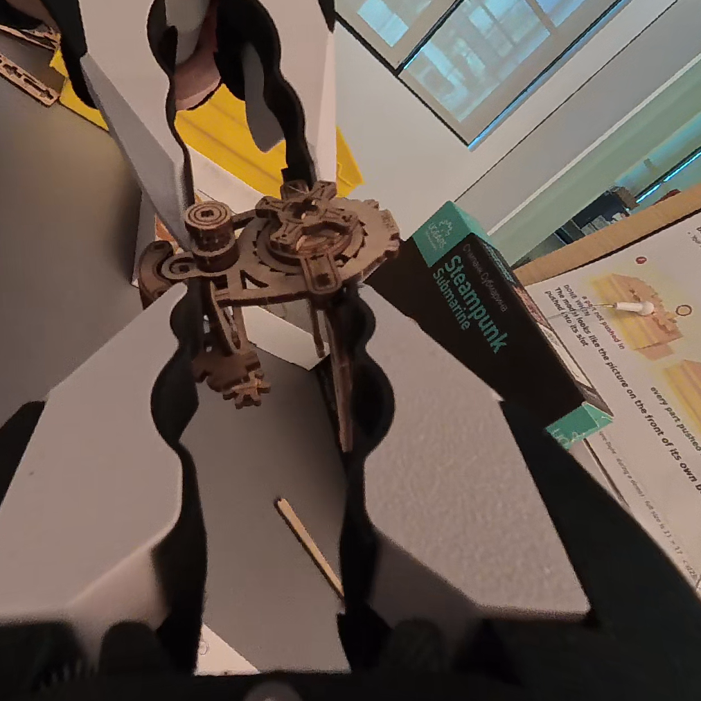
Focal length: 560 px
Give me the direct distance from the point at column 454, row 72 to the point at column 595, row 228. (in millimetres) Leave out the unit.
1305
Which is nearer to us in this shot, the point at column 595, row 228 or the point at column 611, row 540?
point at column 611, row 540
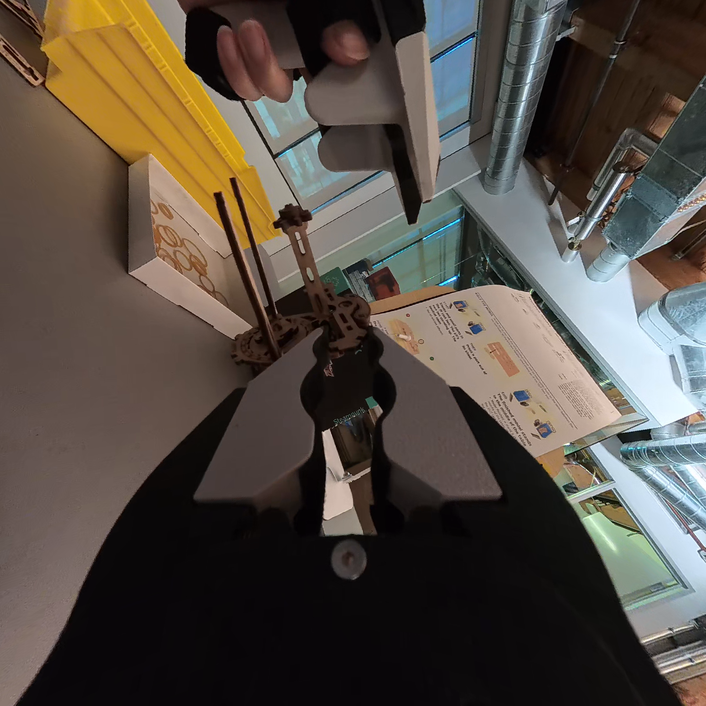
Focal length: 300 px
Give me the direct distance from the point at column 527, row 471 to the point at column 120, row 321. (in millimetres) Leave out the unit.
290
Which is nearer to us in this shot, the point at column 318, row 233 or the point at column 39, row 559?
point at column 39, row 559
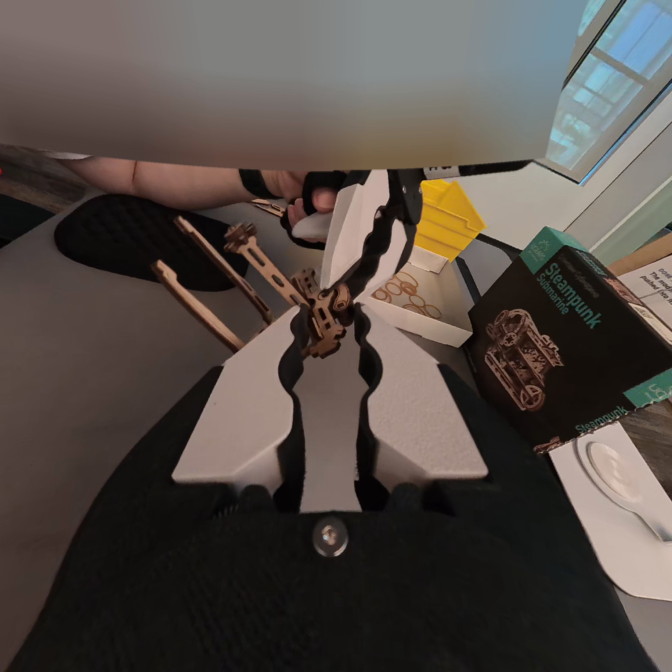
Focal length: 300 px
Give me the direct distance from the point at column 270, row 291 to the point at column 241, row 429. (in millimetres) Leave out the unit.
298
Which is nearer to us in this shot, the point at column 656, row 326 or the point at column 556, row 212?
point at column 656, row 326
